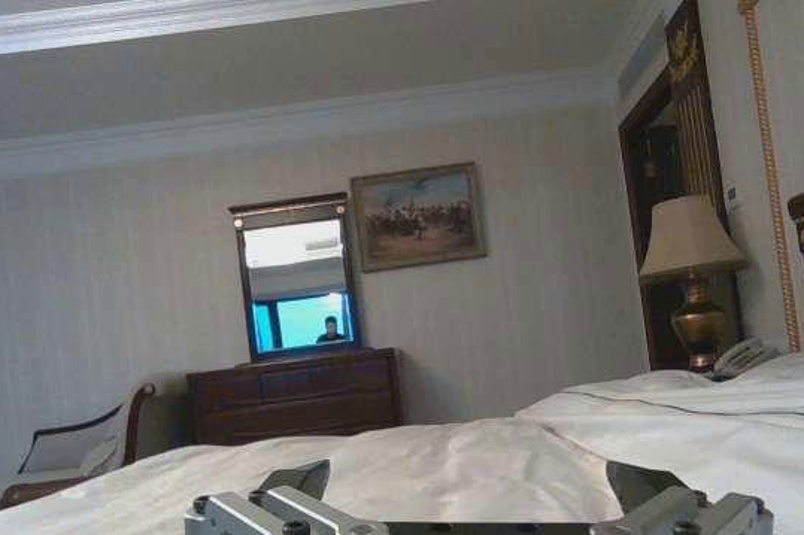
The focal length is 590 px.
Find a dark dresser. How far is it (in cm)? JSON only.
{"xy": [340, 394], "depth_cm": 317.6}
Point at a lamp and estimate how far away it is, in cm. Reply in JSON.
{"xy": [689, 248], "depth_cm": 226.5}
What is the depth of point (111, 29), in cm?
270.0
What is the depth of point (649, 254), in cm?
243.1
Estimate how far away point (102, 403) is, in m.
3.637
